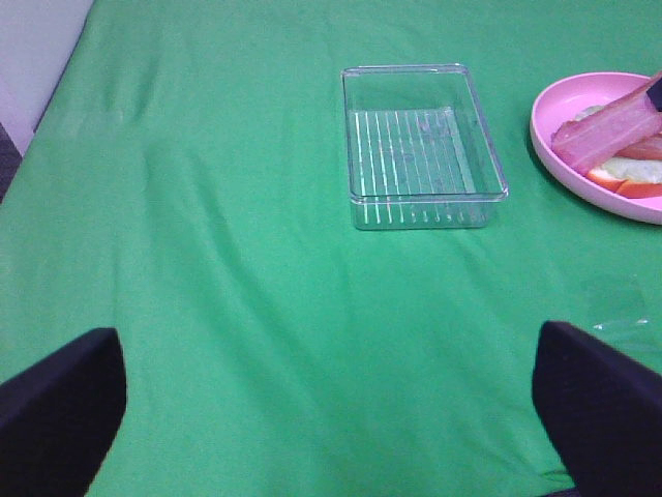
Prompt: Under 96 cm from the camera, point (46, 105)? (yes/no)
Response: Yes.

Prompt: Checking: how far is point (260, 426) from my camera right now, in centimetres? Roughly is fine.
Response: 35

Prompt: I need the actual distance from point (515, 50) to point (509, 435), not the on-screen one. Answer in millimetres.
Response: 487

